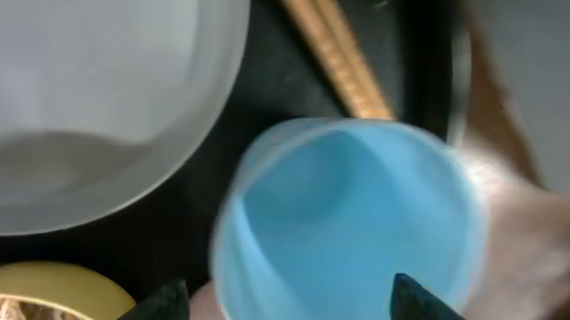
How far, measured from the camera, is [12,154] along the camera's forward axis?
0.161 meters

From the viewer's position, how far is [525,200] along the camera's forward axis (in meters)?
0.216

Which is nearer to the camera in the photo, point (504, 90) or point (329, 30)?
point (329, 30)

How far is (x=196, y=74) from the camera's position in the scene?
16.6cm

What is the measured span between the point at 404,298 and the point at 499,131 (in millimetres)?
161

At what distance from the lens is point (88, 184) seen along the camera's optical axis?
0.169m

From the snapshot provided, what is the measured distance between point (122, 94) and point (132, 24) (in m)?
0.030

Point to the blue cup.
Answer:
(347,239)

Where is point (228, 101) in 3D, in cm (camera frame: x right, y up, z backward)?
(-2.7, 2.8, -17.1)

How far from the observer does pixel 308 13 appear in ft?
0.510

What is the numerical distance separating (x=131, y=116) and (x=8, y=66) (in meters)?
0.052

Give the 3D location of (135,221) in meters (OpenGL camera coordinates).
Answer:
(-0.074, -0.031, -0.177)

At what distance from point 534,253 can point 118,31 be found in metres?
0.271

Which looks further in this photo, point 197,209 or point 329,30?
point 197,209

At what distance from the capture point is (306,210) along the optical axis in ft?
0.605

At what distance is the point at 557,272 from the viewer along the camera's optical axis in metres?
0.232

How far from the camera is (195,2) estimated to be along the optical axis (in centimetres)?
15.9

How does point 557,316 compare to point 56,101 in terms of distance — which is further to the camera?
point 557,316
